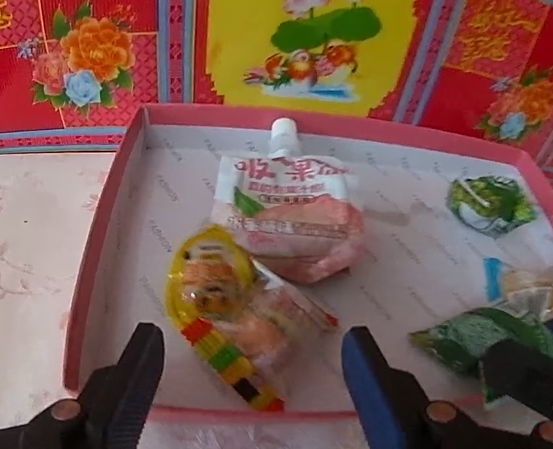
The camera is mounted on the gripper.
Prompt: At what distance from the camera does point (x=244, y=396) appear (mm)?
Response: About 139 mm.

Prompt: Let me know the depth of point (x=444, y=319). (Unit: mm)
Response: I'd say 185 mm.

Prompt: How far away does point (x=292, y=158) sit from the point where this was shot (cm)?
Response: Around 20 cm.

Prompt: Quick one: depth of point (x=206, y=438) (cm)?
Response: Estimated at 13 cm.

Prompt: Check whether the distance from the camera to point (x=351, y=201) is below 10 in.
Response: yes

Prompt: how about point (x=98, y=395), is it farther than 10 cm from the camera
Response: no

